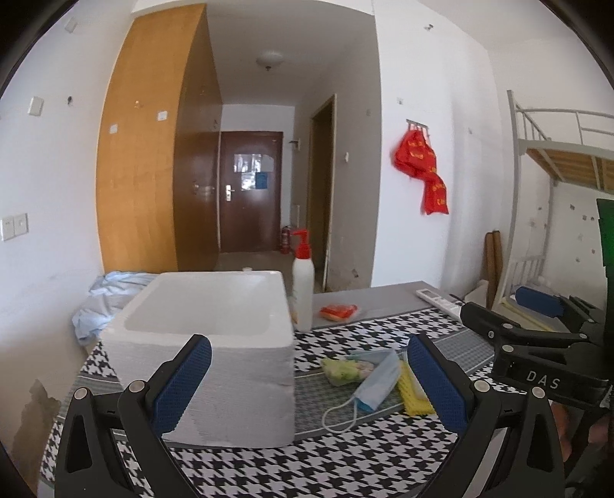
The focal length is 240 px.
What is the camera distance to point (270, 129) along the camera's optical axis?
3.38 m

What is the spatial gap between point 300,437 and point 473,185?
86.41 inches

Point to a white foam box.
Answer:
[215,341]

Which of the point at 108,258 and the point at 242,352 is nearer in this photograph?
the point at 242,352

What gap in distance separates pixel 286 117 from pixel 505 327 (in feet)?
13.66

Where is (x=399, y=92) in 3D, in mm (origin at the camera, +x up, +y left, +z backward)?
(1194, -620, -1209)

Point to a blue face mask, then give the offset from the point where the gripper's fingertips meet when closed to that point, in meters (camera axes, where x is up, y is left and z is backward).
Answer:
[378,383], offset (-0.127, -0.097, -0.159)

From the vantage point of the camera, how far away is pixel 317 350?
0.41 m

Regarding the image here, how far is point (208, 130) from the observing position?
7.059 ft

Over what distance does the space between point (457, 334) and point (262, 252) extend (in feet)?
12.00

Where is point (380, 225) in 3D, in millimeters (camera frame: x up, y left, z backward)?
(269, -465, -1467)

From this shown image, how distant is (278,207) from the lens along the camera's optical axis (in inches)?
150.30

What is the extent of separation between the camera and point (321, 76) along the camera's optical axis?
6.932ft

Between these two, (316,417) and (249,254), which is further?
(249,254)

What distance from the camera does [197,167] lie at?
1.80m

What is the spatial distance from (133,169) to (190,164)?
0.57m

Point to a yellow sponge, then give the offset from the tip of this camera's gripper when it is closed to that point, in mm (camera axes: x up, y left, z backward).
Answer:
(410, 391), offset (-144, -146, -152)

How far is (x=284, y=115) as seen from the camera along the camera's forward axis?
3.35 meters

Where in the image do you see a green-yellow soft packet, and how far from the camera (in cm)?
(344, 370), 30.8 cm

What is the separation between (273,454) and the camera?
0.20 m

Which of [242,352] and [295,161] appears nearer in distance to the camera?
[242,352]
